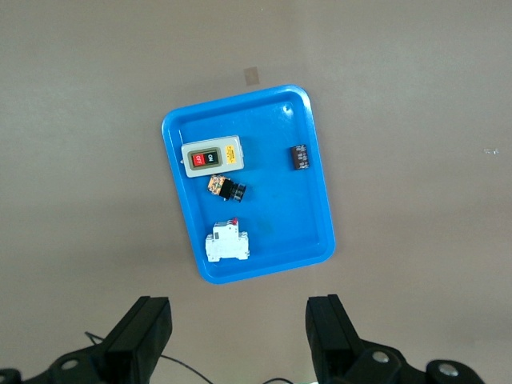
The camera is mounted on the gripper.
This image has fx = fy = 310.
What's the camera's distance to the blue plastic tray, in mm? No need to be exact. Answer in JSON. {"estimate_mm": 608}
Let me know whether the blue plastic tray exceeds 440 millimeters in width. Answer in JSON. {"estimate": false}
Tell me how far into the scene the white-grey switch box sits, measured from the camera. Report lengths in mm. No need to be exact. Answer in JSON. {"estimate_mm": 523}
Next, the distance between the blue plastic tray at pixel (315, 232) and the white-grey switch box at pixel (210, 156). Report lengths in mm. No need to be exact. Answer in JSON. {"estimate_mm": 252}
